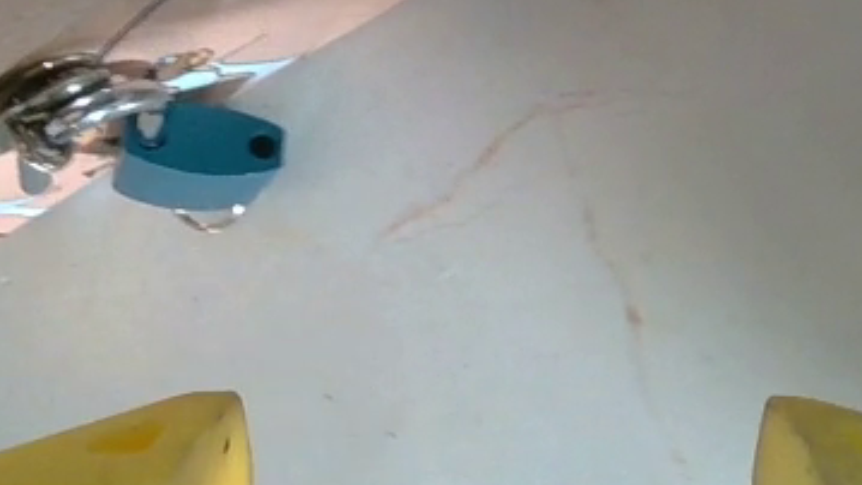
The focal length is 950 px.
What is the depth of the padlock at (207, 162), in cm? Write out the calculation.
True size ≈ 2.6 cm
Endpoints: (120, 138), (270, 179)
Size in the image = √((270 − 120)² + (179 − 138)²) = 156 px
Distance = focal length × true size ÷ size in the image = 950 × 2.6 ÷ 156 = 15.8 cm
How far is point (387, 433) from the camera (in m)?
0.17
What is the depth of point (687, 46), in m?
0.14
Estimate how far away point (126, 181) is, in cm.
15.2
